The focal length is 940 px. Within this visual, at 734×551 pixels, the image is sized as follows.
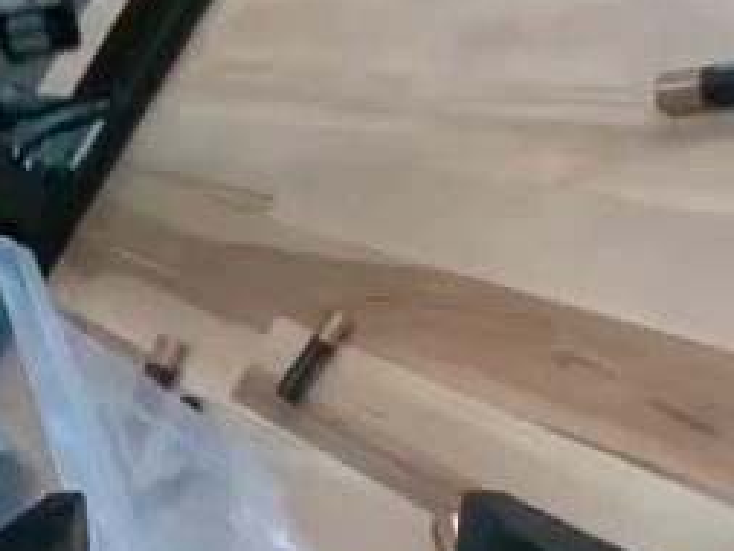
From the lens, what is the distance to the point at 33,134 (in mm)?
600

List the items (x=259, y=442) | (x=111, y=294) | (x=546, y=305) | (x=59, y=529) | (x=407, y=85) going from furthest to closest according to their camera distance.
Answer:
(x=111, y=294), (x=407, y=85), (x=259, y=442), (x=546, y=305), (x=59, y=529)

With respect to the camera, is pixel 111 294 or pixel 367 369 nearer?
pixel 367 369

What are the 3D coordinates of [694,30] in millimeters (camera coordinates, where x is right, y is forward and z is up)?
(115, 376, 87)

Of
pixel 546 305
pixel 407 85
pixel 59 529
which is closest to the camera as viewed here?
pixel 59 529

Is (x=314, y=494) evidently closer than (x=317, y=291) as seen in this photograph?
Yes

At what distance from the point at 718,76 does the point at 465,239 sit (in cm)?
10.3

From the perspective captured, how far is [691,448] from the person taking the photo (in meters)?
0.295

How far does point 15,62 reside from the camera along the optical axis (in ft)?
1.395

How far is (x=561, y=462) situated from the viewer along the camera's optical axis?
31.6cm

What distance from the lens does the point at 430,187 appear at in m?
0.416

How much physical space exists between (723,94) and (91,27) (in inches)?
19.92

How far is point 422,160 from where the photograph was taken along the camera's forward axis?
42.8 cm

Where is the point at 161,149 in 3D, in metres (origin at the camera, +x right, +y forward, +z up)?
(-0.125, 0.570, 0.076)

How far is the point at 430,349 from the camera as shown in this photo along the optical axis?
14.62 inches

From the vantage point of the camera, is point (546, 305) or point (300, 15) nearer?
point (546, 305)

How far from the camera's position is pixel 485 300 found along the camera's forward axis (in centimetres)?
36.9

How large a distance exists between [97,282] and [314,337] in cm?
19.5

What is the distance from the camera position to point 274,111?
51.7 centimetres

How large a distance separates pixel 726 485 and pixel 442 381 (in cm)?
10.9

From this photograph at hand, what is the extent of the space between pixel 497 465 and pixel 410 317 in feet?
0.259

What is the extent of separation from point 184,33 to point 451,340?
0.342 metres

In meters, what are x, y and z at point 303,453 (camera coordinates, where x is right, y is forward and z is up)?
(-0.026, 0.382, -0.073)
